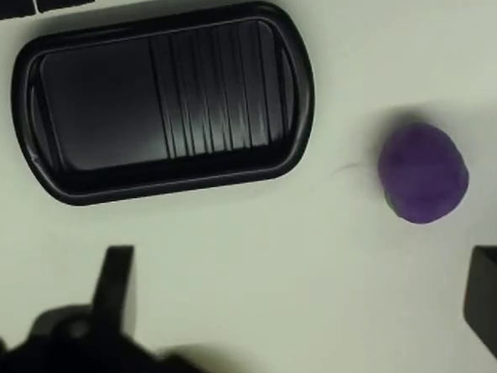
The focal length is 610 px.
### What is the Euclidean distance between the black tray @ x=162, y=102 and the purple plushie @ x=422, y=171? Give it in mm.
~233 millimeters

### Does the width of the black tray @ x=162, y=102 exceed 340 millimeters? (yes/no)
no

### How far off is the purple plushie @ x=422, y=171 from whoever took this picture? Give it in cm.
It's roughly 52.3 centimeters from the lens.

